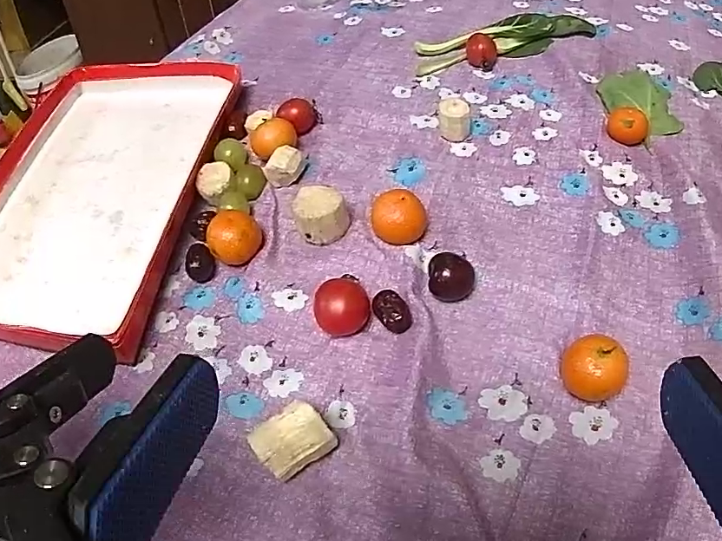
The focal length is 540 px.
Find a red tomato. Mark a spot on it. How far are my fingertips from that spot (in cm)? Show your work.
Where the fingertips would meet: pixel (441, 352), depth ≈ 12.9 cm
Red tomato: pixel (341, 308), depth ≈ 28.6 cm
Forward = object depth - fingertip depth = 28.6 - 12.9 = 15.7 cm
Right of the fingertips ≈ -5.3 cm
Down from the fingertips ≈ 2.0 cm
Straight-line distance = √(forward² + right² + down²) = √(15.7² + (-5.3)² + 2.0²) = 16.7 cm
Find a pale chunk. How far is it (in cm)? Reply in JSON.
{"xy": [291, 439], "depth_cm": 22.8}
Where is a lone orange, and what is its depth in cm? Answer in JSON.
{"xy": [594, 368], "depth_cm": 25.3}
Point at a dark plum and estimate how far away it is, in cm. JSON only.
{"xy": [451, 275], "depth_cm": 30.6}
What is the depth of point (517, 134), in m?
0.43
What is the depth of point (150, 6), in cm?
138.5
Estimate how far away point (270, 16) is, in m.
0.61
